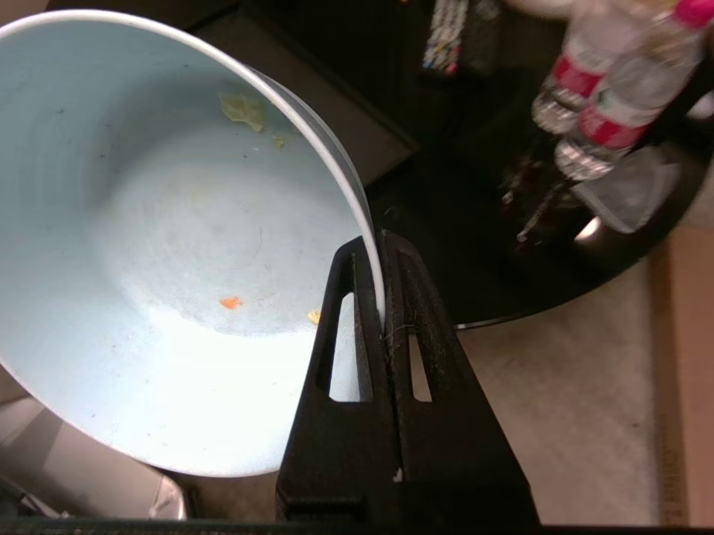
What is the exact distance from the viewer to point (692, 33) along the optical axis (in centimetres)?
42.8

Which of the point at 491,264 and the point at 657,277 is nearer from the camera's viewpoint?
the point at 491,264

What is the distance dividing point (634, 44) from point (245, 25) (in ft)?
1.584

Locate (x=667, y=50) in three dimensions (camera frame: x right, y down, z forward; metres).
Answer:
(0.284, -0.199, 0.447)

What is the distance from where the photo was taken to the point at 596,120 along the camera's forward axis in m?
0.508

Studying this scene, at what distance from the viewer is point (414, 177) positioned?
56.3 centimetres

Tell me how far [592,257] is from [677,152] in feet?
0.674

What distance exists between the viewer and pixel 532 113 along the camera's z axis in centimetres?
61.8

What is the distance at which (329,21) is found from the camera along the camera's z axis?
0.687 m

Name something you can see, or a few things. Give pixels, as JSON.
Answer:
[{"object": "scraps", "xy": [231, 302]}, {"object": "dish", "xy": [140, 244]}]

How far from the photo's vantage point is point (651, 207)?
1.801 feet

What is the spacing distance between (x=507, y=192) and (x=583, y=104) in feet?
0.427

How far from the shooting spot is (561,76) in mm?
549

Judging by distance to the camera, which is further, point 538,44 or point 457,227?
point 538,44

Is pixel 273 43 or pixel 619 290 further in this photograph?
pixel 619 290

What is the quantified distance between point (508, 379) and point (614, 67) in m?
0.606

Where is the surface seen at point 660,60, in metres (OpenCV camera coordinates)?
(0.283, -0.194, 0.456)

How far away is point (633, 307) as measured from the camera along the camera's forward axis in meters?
0.998
